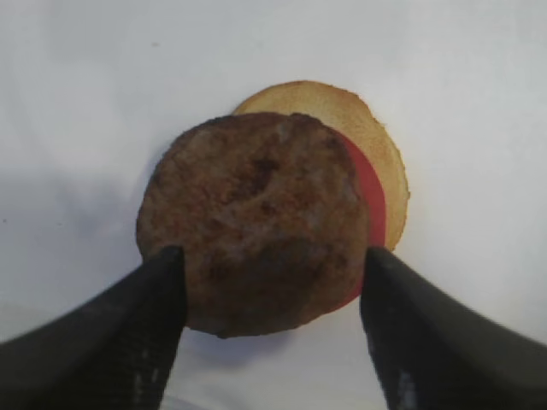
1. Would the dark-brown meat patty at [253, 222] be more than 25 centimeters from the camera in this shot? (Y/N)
N
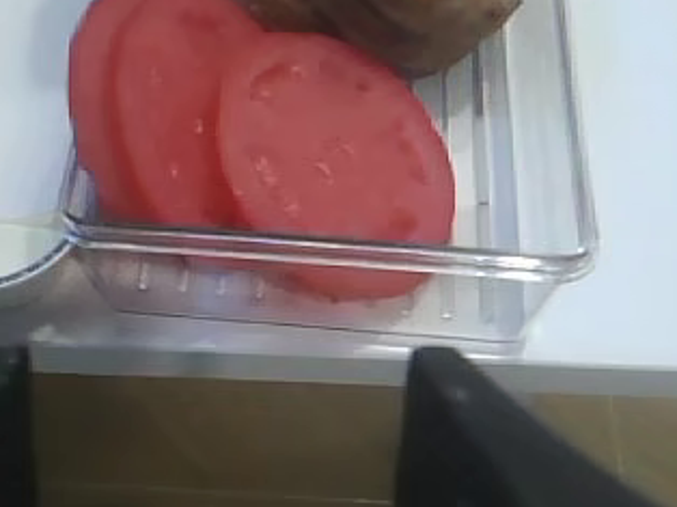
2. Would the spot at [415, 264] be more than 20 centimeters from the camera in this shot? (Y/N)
Y
